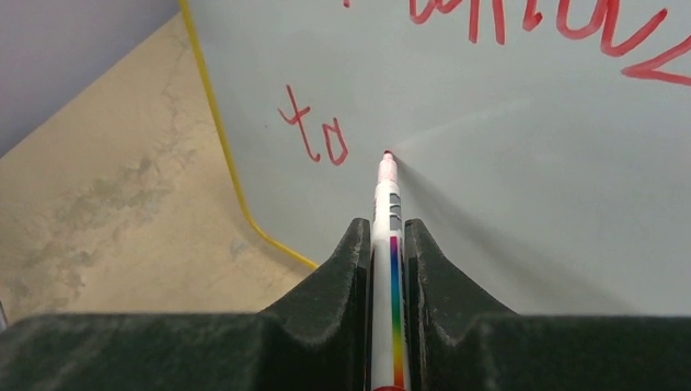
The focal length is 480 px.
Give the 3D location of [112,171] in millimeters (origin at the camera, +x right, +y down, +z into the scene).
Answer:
(-225, -24, 485)

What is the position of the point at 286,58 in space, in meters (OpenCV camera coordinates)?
(-0.028, -0.065, 0.227)

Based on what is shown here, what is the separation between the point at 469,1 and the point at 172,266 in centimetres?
32.7

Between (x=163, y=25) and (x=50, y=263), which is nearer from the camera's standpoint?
(x=50, y=263)

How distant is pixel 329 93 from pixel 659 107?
137 millimetres

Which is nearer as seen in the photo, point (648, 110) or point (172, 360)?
point (172, 360)

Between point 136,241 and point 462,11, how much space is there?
1.185 ft

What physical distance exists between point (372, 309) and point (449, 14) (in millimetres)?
102

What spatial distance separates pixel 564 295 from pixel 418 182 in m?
0.078

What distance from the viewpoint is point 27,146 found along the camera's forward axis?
558 millimetres

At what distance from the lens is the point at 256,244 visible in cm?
37.7

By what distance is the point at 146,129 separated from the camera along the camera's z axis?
49.9 cm

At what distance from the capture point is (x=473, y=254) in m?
0.214

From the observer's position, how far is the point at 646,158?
0.137 metres

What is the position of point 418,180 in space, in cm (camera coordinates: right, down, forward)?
(3.3, -0.7, 21.2)

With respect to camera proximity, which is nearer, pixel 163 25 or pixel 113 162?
pixel 113 162

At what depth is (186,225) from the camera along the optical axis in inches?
16.29

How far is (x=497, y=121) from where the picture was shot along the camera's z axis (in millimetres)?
166

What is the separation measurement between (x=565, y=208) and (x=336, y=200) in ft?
0.425

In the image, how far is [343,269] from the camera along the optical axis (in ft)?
0.346

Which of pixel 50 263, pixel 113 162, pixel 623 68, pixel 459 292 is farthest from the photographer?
pixel 113 162

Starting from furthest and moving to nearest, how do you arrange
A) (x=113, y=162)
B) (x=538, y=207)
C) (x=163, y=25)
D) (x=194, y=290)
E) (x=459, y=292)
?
(x=163, y=25) → (x=113, y=162) → (x=194, y=290) → (x=538, y=207) → (x=459, y=292)

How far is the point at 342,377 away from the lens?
7.1 centimetres
